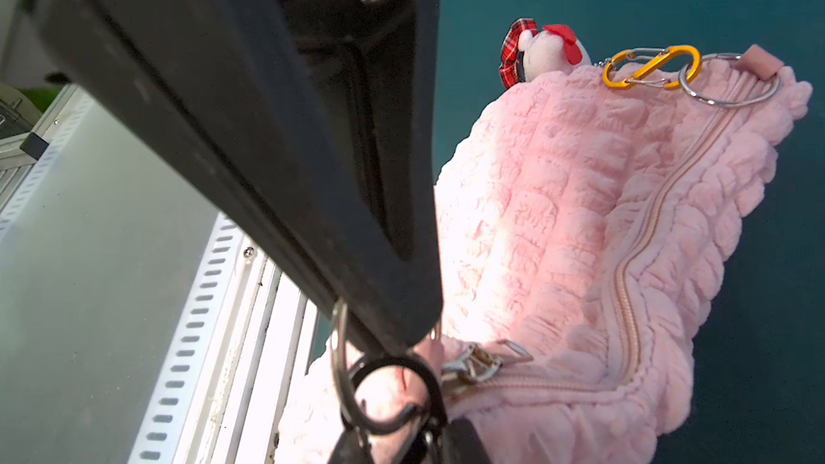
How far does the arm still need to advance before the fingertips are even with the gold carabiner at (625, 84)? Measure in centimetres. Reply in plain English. For the fingertips to be even with the gold carabiner at (625, 84), the arm must advance 15.8 centimetres.
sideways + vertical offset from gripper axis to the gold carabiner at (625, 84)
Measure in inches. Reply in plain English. In the end effector's frame, pointing the fingers straight at the gold carabiner at (625, 84) calls for a shift of 4.6 inches to the right and 2.2 inches up.
